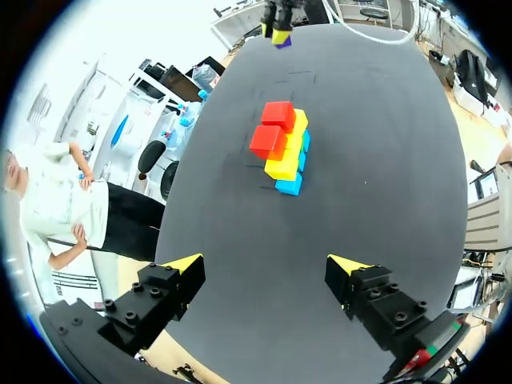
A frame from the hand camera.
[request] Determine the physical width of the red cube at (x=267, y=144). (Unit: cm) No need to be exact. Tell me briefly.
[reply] Just about 4 cm.
